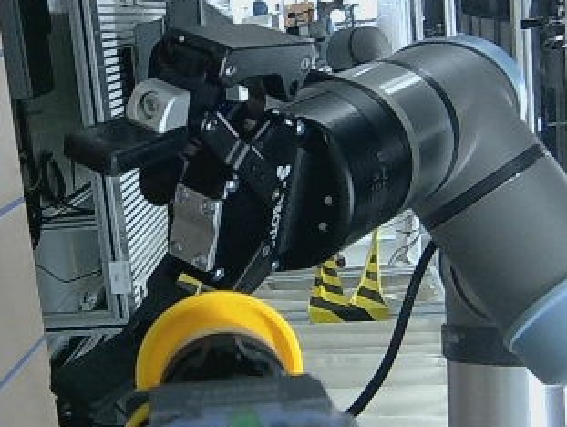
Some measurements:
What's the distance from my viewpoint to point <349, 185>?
13.9 in

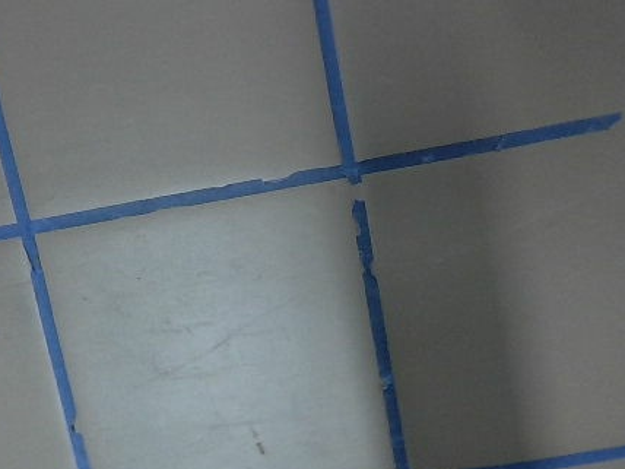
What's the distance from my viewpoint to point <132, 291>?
18.3 in

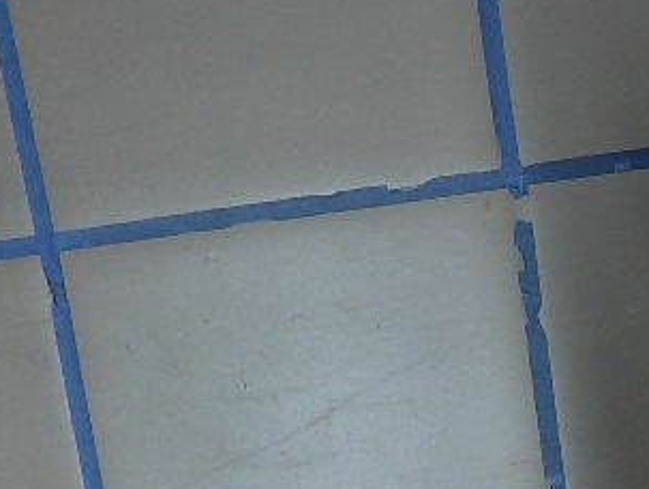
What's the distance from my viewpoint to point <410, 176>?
19.5 in

